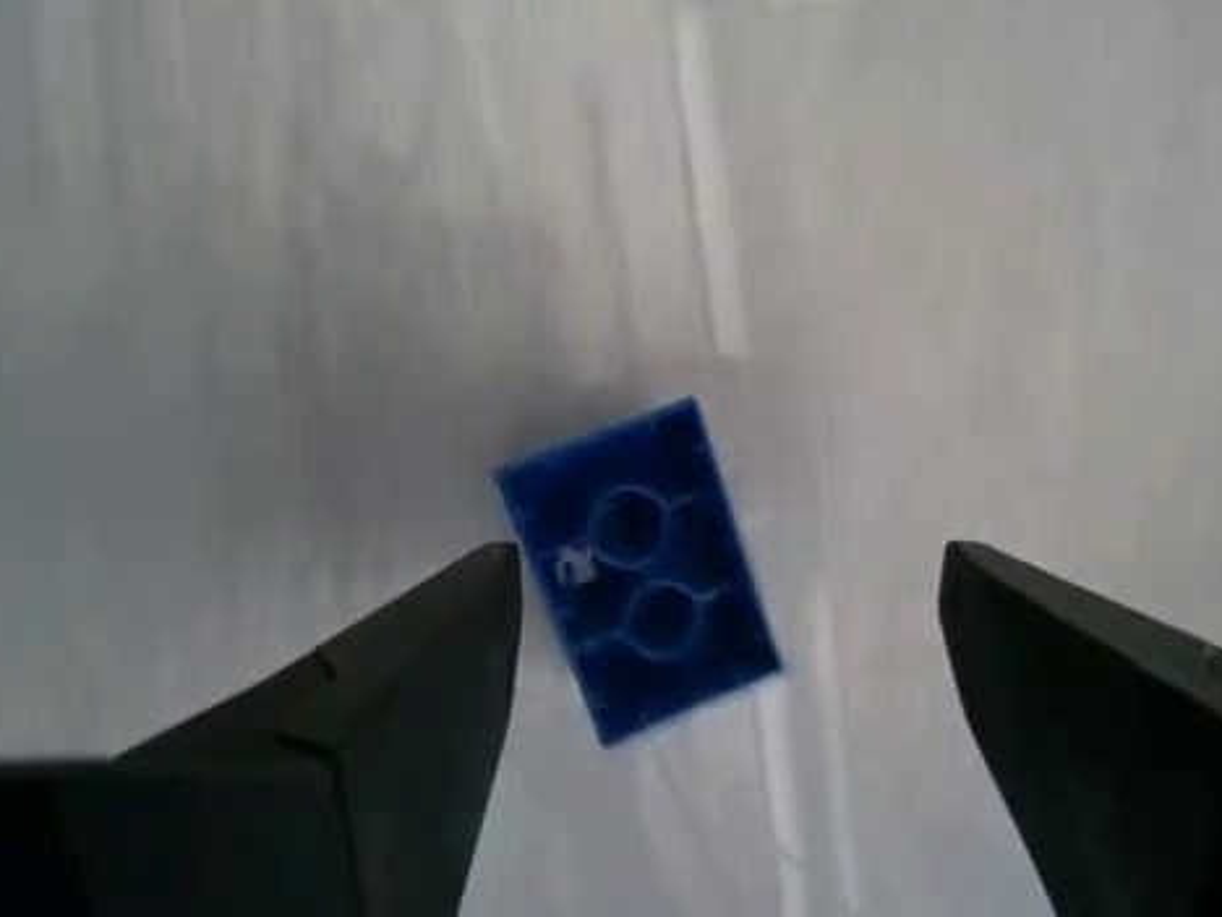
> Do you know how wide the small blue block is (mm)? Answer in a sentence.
I'd put it at 33 millimeters.
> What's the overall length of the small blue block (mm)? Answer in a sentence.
It's 49 millimeters long.
